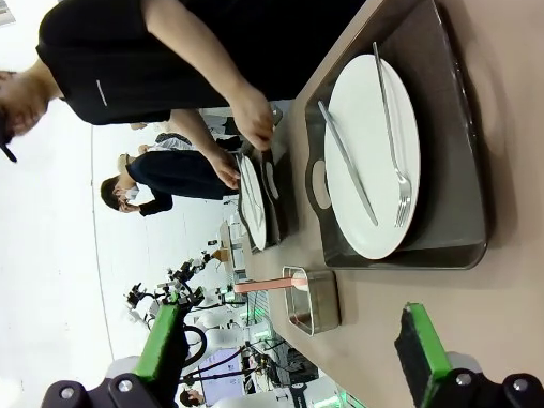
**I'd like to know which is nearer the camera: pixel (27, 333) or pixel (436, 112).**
Pixel (436, 112).

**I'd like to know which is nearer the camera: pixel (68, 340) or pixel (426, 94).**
Pixel (426, 94).

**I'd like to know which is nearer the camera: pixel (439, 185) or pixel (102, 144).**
Pixel (439, 185).

